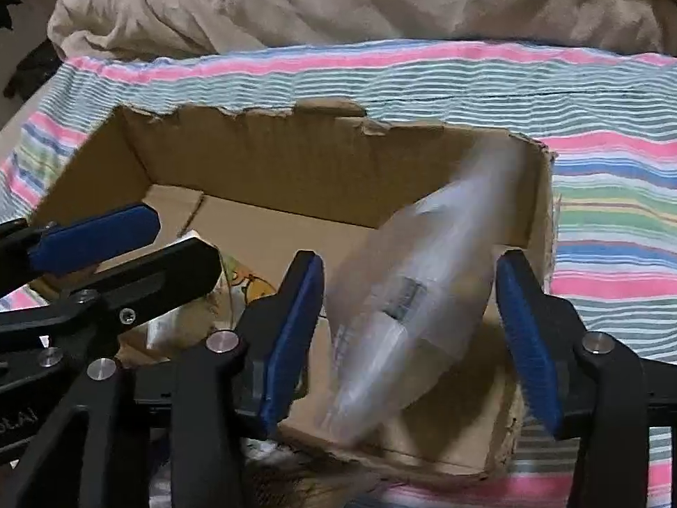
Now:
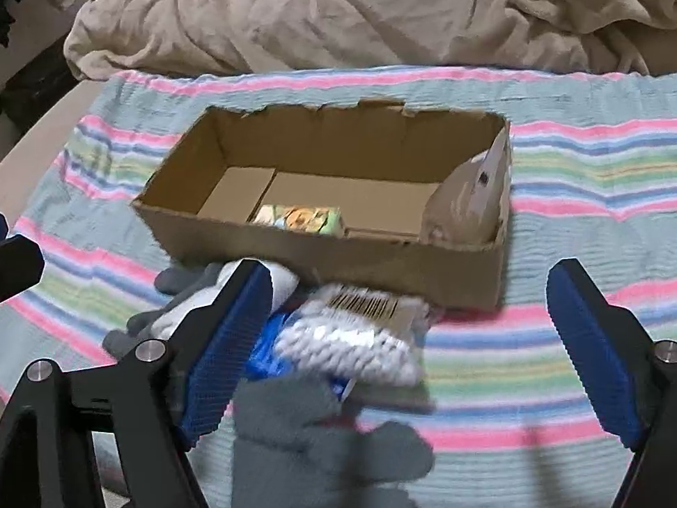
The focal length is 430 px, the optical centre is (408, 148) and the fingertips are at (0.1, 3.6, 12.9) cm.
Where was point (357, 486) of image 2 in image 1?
out of view
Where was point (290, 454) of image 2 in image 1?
out of view
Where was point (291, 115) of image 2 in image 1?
[207, 121]
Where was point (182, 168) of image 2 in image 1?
[85, 186]
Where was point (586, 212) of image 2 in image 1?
[661, 293]
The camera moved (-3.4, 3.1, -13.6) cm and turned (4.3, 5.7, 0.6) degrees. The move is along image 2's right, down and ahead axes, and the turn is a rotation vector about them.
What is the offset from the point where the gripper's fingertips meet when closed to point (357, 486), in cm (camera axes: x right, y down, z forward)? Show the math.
In image 1: out of view, so can't triangulate
Depth ≈ 17.5 cm
Right of the camera ≈ -2.7 cm
Down from the camera ≈ 17.9 cm
Offset = (right, down, depth) − fingertips = (-2.7, 17.9, 17.5) − (0.1, 3.6, 12.9) = (-2.8, 14.3, 4.6) cm
Is that point where the fingertips would close? no
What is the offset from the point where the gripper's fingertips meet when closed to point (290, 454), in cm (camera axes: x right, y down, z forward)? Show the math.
In image 1: out of view, so can't triangulate
Depth ≈ 17.2 cm
Right of the camera ≈ -6.0 cm
Down from the camera ≈ 15.5 cm
Offset = (right, down, depth) − fingertips = (-6.0, 15.5, 17.2) − (0.1, 3.6, 12.9) = (-6.1, 11.9, 4.3) cm
Is that point where the fingertips would close? no
